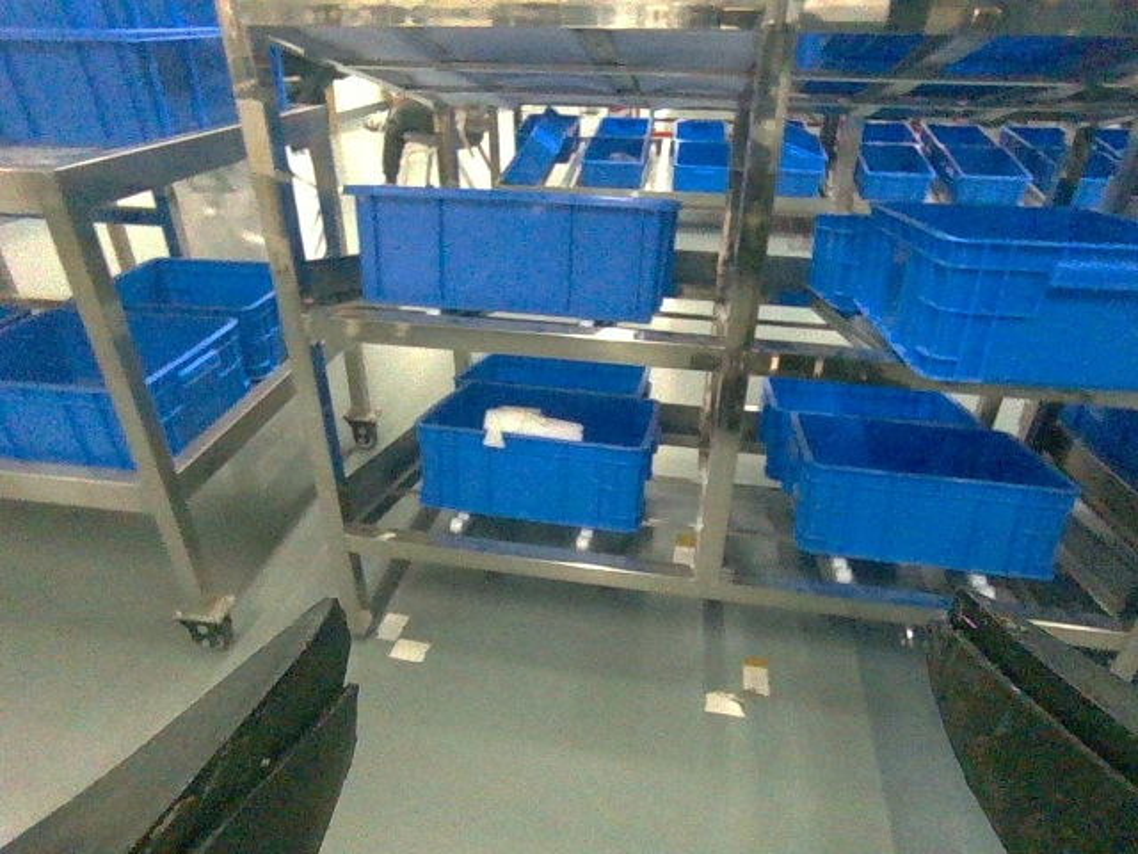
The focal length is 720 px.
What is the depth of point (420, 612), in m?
1.477
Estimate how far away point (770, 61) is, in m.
0.805
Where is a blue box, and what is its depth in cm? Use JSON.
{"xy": [582, 484], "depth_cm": 126.8}
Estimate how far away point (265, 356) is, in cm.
154.1
